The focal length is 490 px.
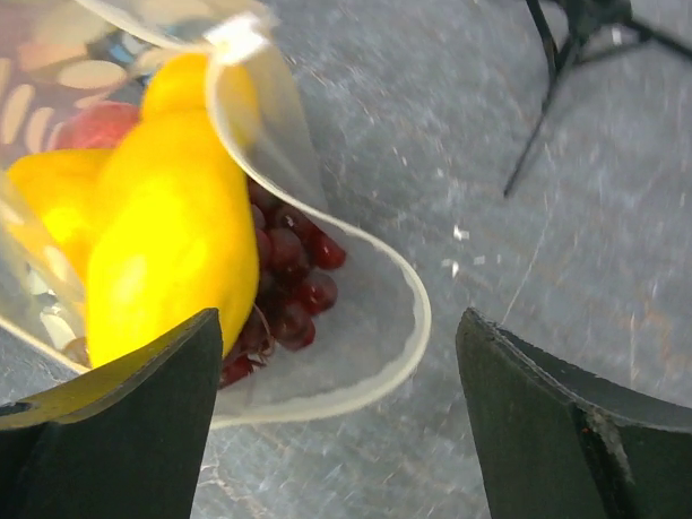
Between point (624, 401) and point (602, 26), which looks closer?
point (624, 401)

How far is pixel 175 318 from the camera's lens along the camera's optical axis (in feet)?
0.53

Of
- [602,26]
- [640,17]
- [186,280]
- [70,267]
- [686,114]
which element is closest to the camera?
[186,280]

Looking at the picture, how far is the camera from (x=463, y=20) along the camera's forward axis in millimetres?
379

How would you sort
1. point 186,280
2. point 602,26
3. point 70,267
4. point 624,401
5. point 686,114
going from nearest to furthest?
point 624,401
point 186,280
point 70,267
point 602,26
point 686,114

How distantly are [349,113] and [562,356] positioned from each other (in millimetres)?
221

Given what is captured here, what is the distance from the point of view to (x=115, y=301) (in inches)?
6.22

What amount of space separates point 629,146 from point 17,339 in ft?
1.45

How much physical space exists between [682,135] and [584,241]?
0.367 ft

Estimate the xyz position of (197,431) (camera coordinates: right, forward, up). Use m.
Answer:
(-0.037, 0.122, -0.043)

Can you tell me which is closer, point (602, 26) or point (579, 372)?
point (579, 372)

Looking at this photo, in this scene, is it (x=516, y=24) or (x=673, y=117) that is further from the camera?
(x=516, y=24)

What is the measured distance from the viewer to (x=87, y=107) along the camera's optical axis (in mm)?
256

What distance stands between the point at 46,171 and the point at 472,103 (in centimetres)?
27.9

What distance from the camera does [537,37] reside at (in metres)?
0.37

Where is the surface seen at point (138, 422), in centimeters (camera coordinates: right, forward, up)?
(-3.7, 8.7, -2.9)

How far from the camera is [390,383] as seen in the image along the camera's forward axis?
30.6cm

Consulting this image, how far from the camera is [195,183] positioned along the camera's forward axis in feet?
0.57

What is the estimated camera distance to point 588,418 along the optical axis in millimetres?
70

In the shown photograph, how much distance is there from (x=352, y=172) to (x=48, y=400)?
28.6 cm

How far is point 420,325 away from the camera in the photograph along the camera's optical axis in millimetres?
314

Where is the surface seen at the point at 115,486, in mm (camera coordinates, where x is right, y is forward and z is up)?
(-38, 79, -37)

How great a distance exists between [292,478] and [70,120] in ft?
0.78
